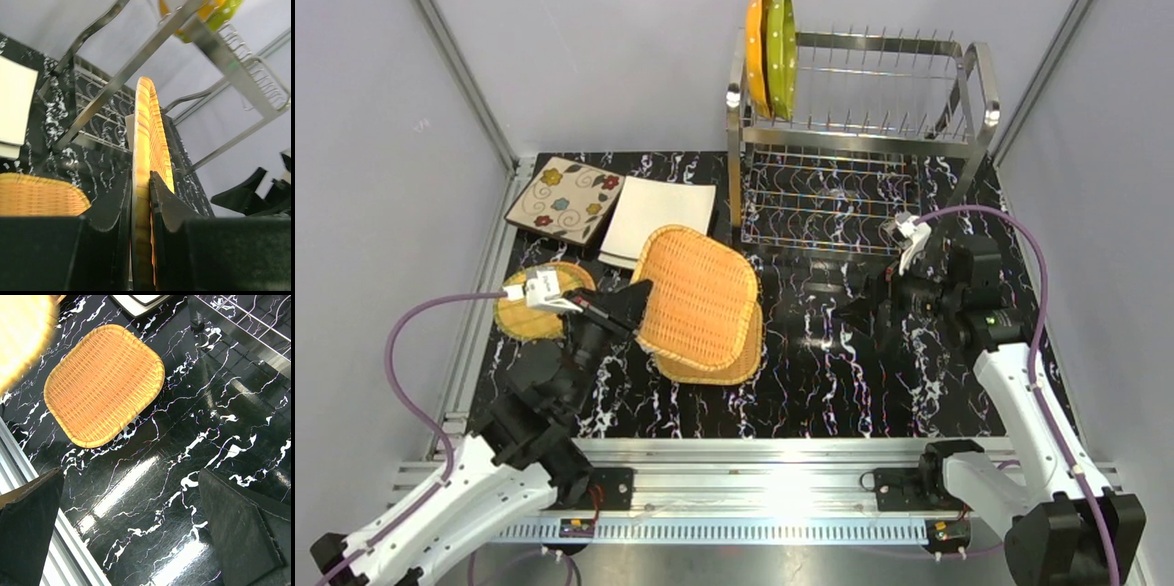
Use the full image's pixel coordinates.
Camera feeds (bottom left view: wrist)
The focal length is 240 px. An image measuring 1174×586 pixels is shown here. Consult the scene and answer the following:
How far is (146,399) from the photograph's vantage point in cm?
36.3

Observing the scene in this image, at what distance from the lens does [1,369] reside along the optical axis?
0.744 ft

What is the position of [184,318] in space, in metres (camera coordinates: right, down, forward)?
(0.068, -0.212, 0.416)

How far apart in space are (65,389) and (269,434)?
1.133ft

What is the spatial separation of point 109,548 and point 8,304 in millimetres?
322

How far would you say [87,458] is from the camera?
0.40 m

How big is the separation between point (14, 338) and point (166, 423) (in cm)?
23.1

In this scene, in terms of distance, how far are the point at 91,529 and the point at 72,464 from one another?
114 mm

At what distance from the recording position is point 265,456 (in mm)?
316

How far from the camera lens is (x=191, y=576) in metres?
0.30

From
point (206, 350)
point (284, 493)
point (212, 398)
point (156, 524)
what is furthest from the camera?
point (206, 350)

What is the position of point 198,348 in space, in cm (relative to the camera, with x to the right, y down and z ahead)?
(8.6, -14.9, 39.0)

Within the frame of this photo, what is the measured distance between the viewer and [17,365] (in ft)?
0.71

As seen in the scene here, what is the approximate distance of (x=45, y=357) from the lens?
0.50 metres

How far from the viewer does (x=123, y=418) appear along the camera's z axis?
37.4 cm

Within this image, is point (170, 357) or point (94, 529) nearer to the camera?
point (94, 529)

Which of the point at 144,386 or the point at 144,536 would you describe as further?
the point at 144,386

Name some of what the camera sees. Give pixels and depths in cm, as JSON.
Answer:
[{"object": "smaller wicker plate", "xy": [103, 386], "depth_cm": 41.7}]
